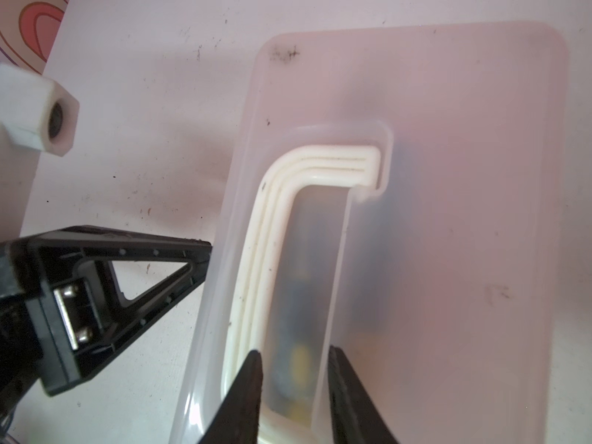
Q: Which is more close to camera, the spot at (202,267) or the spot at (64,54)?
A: The spot at (202,267) is closer.
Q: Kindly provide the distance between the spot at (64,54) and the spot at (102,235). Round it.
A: The distance is about 0.47 m.
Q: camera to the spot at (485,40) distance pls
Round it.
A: Estimated at 0.11 m.
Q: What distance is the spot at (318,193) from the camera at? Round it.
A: It's about 0.12 m away.
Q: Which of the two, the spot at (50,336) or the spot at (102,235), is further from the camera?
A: The farther one is the spot at (102,235).
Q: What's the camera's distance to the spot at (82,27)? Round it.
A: Close to 0.40 m.
